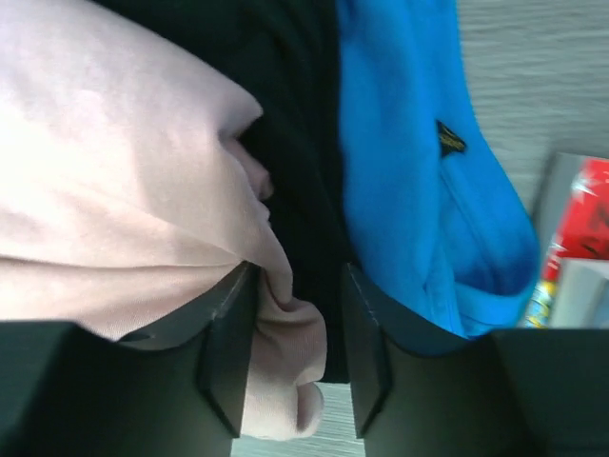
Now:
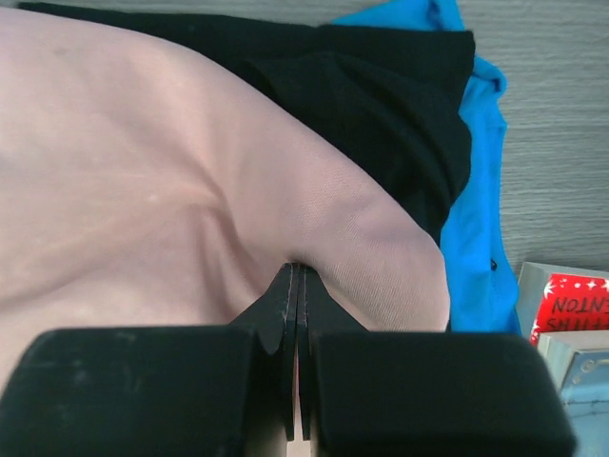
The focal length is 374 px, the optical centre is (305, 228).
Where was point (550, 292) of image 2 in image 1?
[588, 192]
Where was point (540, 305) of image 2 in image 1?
[565, 210]
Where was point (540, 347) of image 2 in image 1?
[564, 279]
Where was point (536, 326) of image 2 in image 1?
[558, 246]
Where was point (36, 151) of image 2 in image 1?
out of view
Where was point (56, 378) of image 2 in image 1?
on the gripper
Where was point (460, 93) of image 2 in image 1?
out of view
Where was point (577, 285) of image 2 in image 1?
out of view
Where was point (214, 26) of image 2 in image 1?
out of view
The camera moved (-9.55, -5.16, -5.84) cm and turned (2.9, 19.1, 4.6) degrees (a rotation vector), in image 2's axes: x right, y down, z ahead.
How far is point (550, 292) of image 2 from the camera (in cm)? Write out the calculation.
Match in image 1: (588, 192)
Lens distortion: small
With the camera's turn undone = (588, 192) rotated by (-2.9, -19.1, -4.6) degrees = (424, 201)
Shift in x = 424 − 550 = -126 px
Pixels from centre = 424 − 305 = 119 px
Depth = (focal length × move right − pixels from centre × move ahead) / shift = (374 × (-9.55) − 119 × (-5.84)) / (-126) = (-3571.7 − (-694.96)) / (-126) = -2876.74 / (-126) = 22.8 cm
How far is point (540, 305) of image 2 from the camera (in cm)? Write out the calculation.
Match in image 1: (565, 210)
Lens distortion: small
With the camera's turn undone = (565, 210) rotated by (-2.9, -19.1, -4.6) degrees = (409, 217)
Shift in x = 409 − 540 = -131 px
Pixels from centre = 409 − 305 = 104 px
Depth = (focal length × move right − pixels from centre × move ahead) / shift = (374 × (-9.55) − 104 × (-5.84)) / (-131) = (-3571.7 − (-607.36)) / (-131) = -2964.34 / (-131) = 22.6 cm
